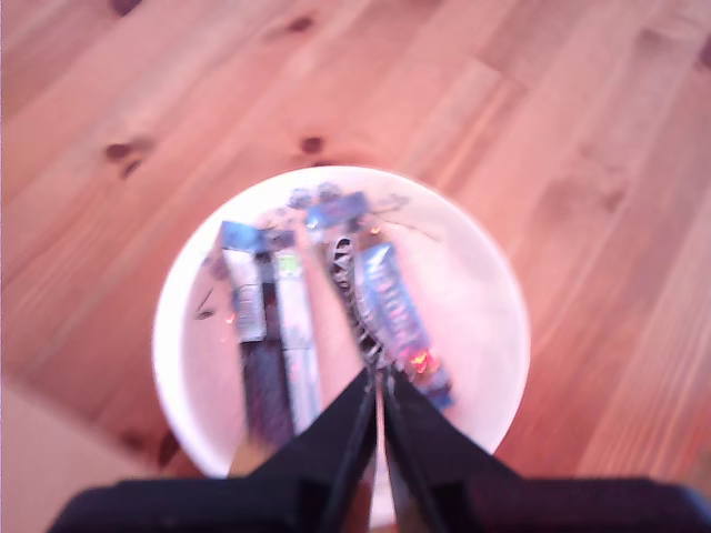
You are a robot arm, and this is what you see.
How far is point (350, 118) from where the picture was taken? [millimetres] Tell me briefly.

The photo places point (350, 118) at a depth of 358 millimeters.

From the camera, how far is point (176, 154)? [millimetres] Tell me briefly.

Point (176, 154) lies at roughly 341 millimeters from the camera.

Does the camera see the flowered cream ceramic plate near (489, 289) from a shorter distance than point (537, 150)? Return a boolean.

true

